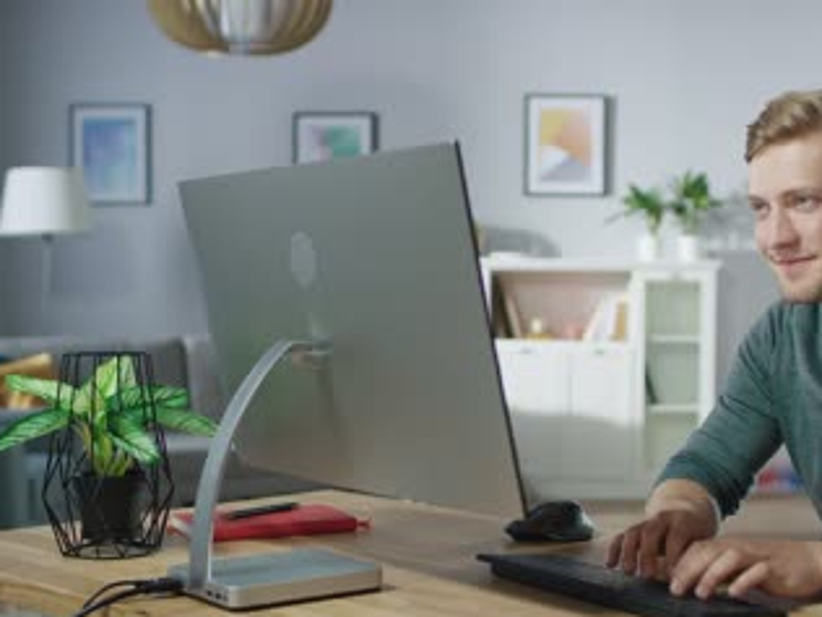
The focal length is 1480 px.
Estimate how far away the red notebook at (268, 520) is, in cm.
180.8
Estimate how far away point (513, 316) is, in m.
7.14
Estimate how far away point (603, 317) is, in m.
7.08
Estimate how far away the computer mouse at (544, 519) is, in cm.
175.6
